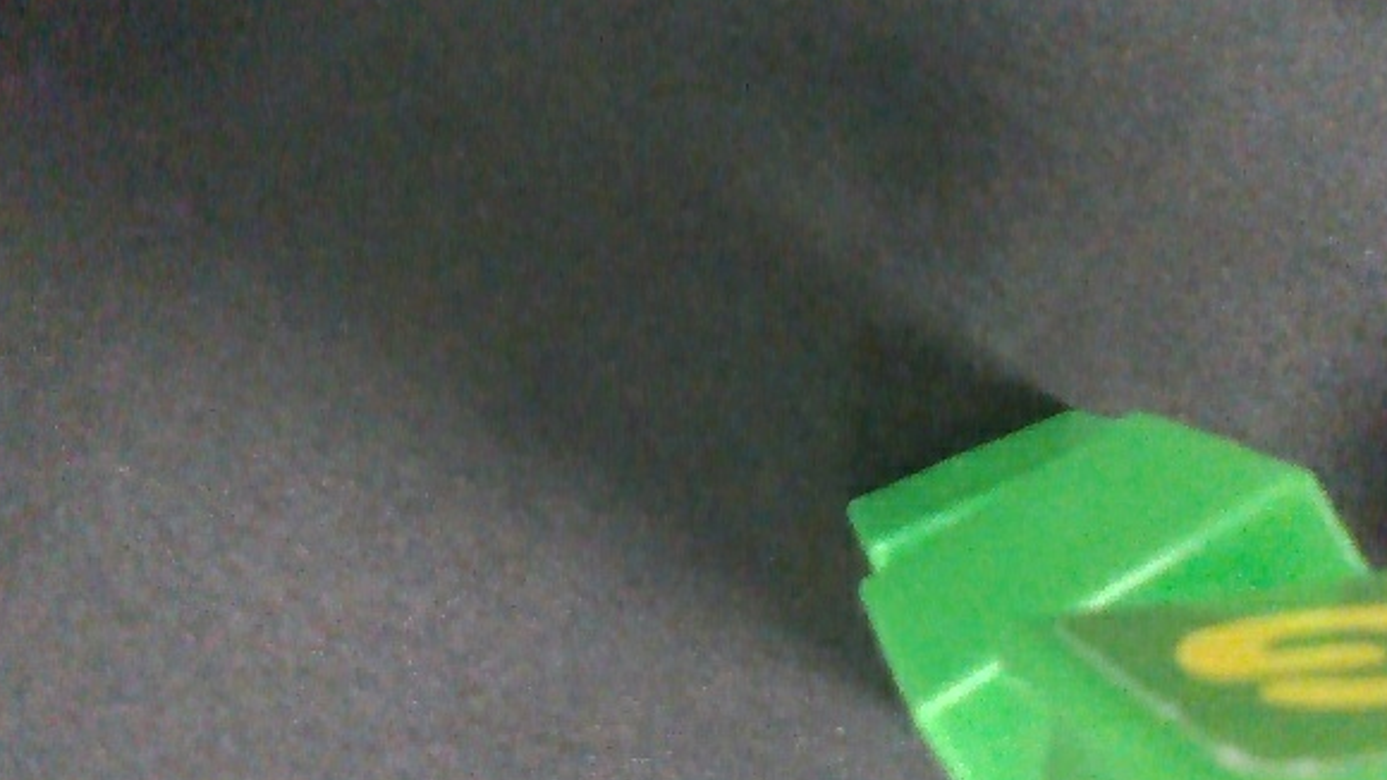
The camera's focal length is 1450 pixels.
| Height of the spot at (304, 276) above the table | 0.000 m. |
